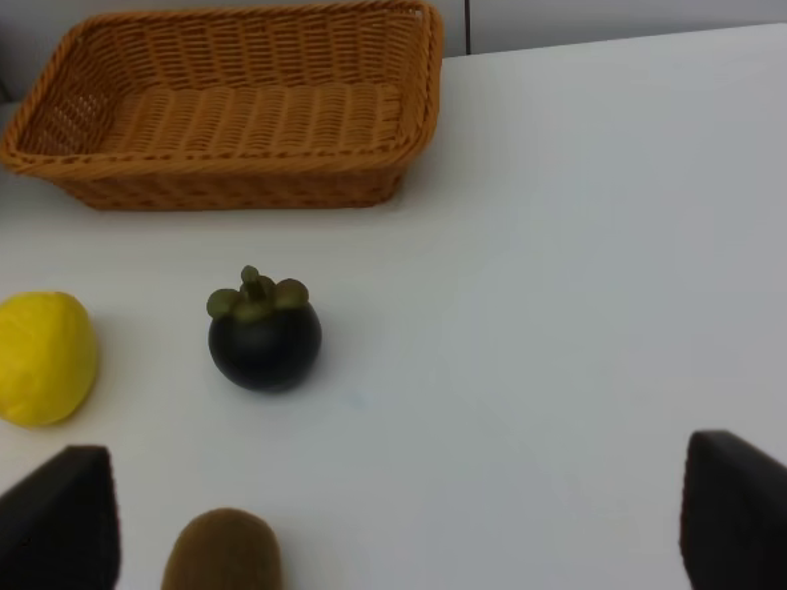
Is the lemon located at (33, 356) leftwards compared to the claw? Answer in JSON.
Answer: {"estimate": true}
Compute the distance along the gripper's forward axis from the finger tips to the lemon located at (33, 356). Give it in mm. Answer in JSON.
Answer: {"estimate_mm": 277}
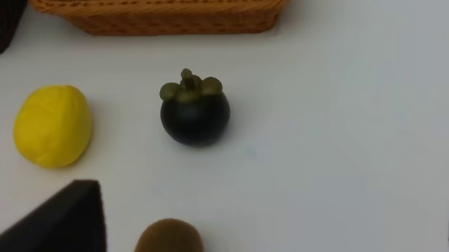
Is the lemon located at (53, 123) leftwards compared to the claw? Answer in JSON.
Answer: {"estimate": true}
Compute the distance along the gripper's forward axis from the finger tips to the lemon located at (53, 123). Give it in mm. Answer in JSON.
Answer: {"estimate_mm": 277}
